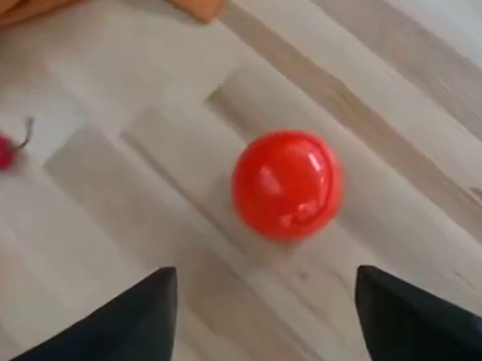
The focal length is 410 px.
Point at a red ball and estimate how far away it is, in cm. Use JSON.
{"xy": [287, 185], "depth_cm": 18.9}
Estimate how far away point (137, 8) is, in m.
0.25
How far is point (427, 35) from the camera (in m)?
0.23
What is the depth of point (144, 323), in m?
0.08
